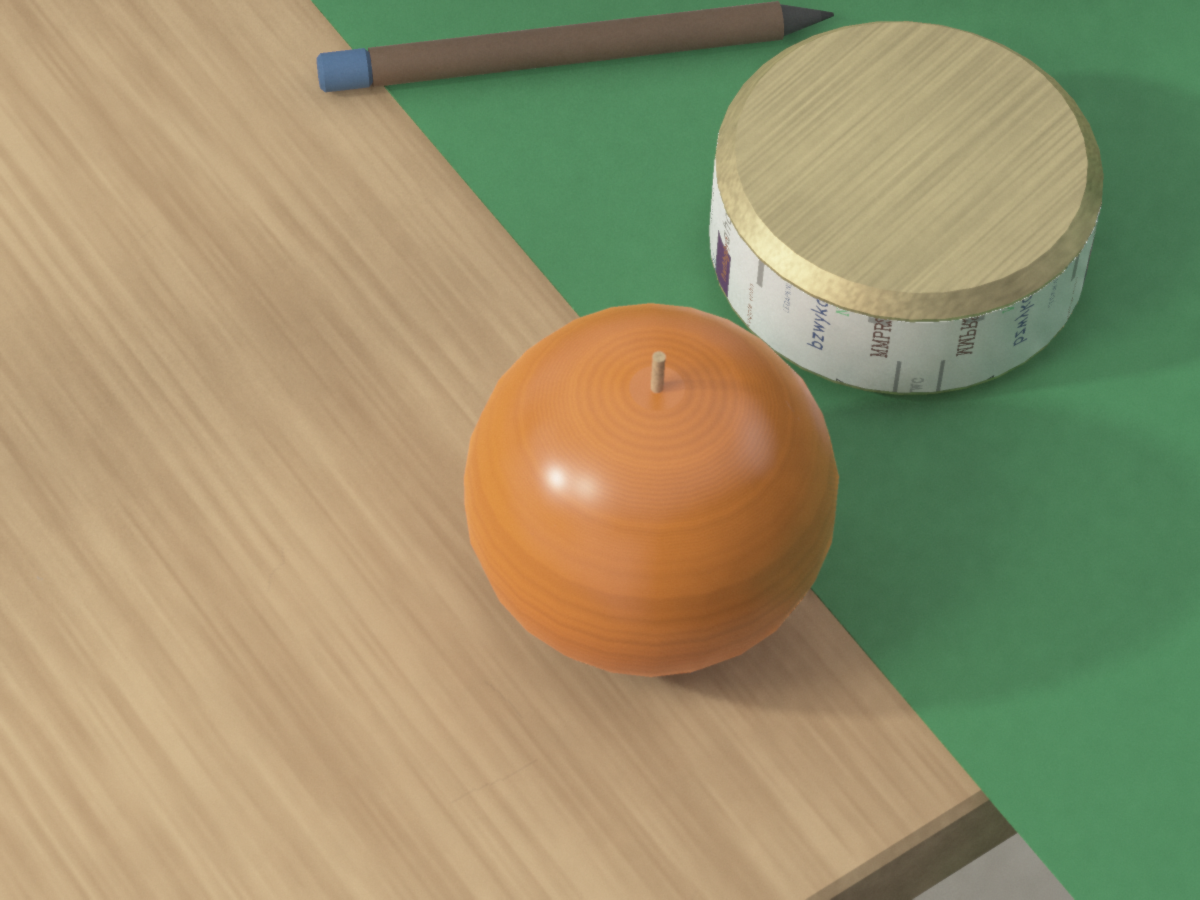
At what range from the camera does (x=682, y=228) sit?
80.1cm

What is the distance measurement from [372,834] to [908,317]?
0.158 m

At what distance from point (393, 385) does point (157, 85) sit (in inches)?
4.08

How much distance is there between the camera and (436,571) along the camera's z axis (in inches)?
29.40

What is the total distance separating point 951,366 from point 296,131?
0.541ft

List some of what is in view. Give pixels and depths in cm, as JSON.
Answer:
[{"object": "can", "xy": [904, 207], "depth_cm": 76.1}]

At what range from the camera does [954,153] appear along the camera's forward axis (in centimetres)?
77.0

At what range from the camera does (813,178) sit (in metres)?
0.765

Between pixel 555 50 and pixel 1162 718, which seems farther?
pixel 555 50

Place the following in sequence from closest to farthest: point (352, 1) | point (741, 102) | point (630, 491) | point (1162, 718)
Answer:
point (630, 491) < point (1162, 718) < point (741, 102) < point (352, 1)

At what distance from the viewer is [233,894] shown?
0.701 m

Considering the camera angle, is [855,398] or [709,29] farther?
[709,29]

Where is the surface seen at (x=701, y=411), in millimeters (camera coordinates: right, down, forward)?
(20, -7, 686)

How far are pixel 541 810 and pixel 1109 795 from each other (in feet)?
0.379

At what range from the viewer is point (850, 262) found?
2.467 feet

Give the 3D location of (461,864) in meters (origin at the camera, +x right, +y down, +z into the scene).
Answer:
(-0.028, 0.083, 0.706)

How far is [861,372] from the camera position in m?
0.766

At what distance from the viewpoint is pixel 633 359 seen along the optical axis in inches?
27.28
